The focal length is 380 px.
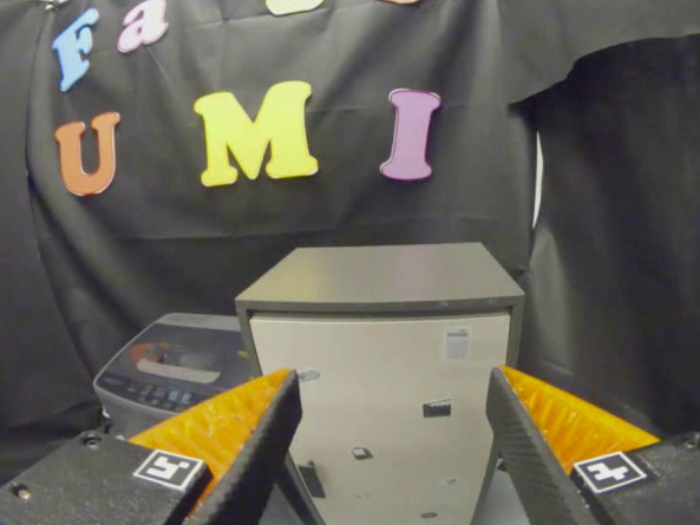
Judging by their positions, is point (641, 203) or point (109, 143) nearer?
point (641, 203)

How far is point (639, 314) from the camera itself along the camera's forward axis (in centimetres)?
57.1

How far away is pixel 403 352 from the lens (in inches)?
18.95

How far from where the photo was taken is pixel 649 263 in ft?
1.733

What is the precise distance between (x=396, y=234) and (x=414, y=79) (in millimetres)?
522

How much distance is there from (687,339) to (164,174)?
4.587ft

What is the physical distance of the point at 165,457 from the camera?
8.0 cm

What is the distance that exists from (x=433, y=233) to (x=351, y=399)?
710mm

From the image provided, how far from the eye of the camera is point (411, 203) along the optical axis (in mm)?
1075

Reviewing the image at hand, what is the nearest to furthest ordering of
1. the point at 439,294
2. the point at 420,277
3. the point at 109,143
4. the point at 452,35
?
the point at 439,294 → the point at 420,277 → the point at 452,35 → the point at 109,143

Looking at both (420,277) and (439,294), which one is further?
(420,277)

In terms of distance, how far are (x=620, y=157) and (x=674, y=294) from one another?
0.318 m

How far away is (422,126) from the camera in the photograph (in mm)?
993

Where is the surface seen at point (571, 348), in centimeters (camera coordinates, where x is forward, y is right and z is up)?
(83.8, 55.7, -27.2)

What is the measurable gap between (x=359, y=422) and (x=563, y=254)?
0.684m

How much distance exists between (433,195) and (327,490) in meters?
0.911

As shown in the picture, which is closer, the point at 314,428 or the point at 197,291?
the point at 314,428

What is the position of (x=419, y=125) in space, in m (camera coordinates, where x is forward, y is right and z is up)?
(0.992, 0.189, 0.440)

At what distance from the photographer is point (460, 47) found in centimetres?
90.9

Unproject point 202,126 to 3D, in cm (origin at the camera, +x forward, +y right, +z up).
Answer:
(102.1, -46.1, 45.1)

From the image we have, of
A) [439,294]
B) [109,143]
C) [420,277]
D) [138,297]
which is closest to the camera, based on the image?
[439,294]

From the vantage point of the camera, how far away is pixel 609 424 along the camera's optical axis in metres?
0.090

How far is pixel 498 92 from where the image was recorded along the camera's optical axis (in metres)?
0.899
